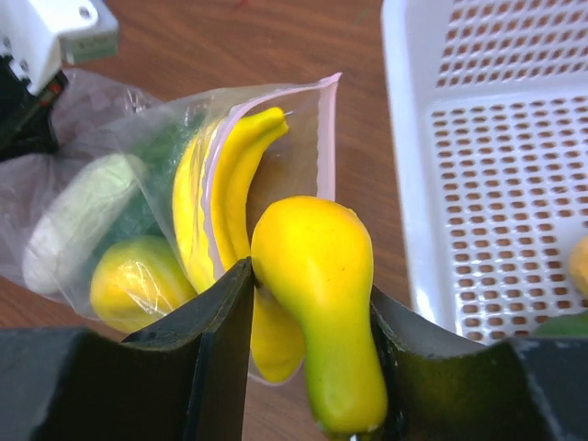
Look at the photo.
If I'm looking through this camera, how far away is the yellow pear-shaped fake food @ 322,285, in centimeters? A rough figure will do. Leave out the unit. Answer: 10
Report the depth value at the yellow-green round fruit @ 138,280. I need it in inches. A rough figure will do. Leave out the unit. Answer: 10
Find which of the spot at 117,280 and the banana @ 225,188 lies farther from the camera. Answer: spot at 117,280
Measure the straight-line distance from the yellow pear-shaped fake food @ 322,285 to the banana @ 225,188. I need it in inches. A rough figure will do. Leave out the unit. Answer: 5
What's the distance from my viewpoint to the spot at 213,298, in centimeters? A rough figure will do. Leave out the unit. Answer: 10
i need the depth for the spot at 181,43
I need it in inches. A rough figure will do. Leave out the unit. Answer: 15
